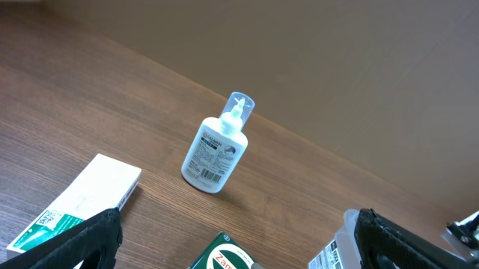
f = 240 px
**Question:** Where does the green packet @ [223, 256] sit relative to the end effector, in its frame, along all three axes? [inches]
**Answer:** 0.6 inches to the left, then 5.5 inches down, then 3.6 inches forward

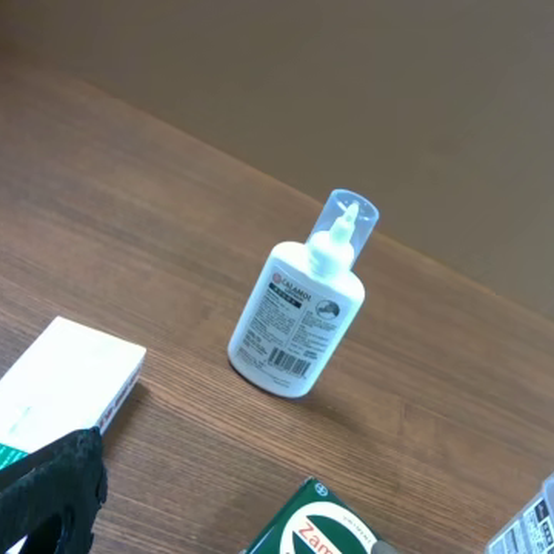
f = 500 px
**Question:** Where does the green packet @ [314, 528] sit relative to the end effector, in its frame, along all three axes? [inches]
**Answer:** 0.6 inches to the left, then 5.5 inches down, then 3.6 inches forward

